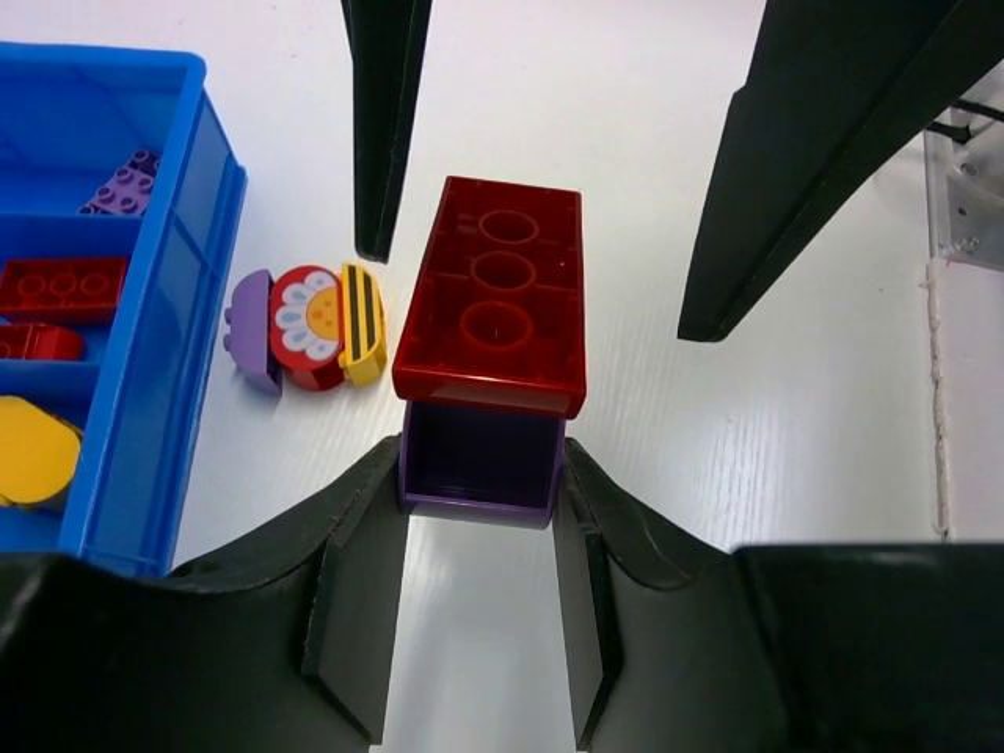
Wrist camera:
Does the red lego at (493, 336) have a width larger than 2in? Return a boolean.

False

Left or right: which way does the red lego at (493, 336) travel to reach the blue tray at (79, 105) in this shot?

Left.

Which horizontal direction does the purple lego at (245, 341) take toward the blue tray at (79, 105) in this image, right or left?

Left.

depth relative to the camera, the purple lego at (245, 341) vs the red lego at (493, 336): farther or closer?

Farther.

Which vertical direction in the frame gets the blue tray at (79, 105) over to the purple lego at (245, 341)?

Down.

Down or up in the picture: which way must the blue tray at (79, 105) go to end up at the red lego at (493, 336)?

Down.

